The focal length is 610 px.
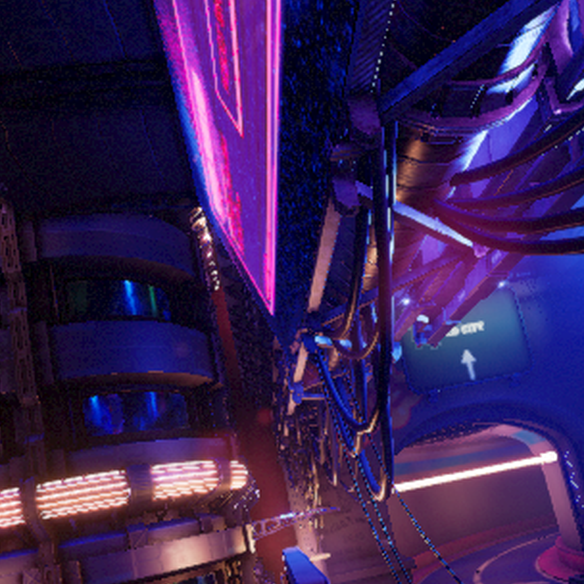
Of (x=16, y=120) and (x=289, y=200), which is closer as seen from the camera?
(x=289, y=200)

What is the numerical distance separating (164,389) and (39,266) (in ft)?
13.6

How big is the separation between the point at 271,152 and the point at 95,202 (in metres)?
8.86

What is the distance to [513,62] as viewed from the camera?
5.27 m

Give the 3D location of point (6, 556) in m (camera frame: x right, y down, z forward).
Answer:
(-6.20, 5.74, 12.44)

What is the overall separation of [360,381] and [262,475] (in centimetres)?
2749

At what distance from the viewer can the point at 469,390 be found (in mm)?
36200

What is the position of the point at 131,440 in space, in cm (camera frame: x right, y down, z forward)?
(-382, 359, 1415)

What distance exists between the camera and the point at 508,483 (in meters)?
72.8

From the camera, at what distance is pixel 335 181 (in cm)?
589

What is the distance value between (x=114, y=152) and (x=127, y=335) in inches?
163

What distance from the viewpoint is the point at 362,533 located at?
33.0 meters

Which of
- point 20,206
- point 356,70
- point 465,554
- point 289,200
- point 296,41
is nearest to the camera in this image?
point 356,70

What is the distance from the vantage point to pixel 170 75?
10431 mm

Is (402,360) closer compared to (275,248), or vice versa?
(275,248)

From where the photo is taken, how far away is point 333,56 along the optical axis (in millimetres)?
4691

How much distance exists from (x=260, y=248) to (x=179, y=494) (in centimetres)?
659

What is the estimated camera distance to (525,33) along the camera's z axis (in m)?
4.96

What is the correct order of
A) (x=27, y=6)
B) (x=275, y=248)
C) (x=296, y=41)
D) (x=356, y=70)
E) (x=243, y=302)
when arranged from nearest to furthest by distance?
(x=356, y=70)
(x=296, y=41)
(x=275, y=248)
(x=27, y=6)
(x=243, y=302)

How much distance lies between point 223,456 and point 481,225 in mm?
11641

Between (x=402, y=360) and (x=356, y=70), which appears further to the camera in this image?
(x=402, y=360)

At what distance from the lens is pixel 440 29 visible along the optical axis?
491cm

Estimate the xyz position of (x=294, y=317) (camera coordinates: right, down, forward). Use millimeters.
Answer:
(42, 498, 10243)
